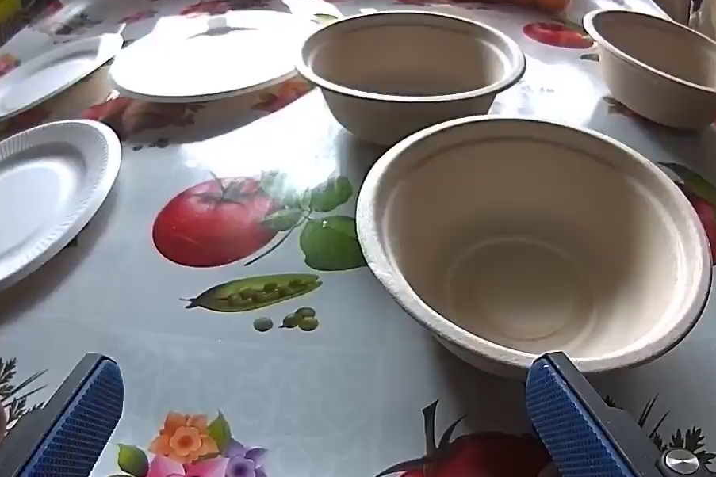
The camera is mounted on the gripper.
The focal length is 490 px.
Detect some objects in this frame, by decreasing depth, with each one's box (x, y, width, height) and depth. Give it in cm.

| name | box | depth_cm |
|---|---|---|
| white paper plate | [110, 10, 205, 92] | 40.6 |
| beige paper bowl | [298, 11, 228, 135] | 31.2 |
| beige paper bowl | [356, 116, 355, 261] | 20.7 |

